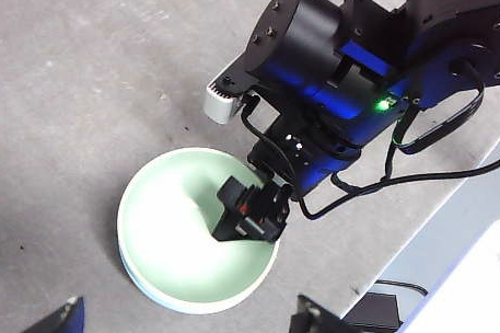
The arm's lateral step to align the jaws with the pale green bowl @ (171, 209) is 1.7 centimetres left.
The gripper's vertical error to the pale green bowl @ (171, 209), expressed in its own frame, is 8.8 centimetres down.
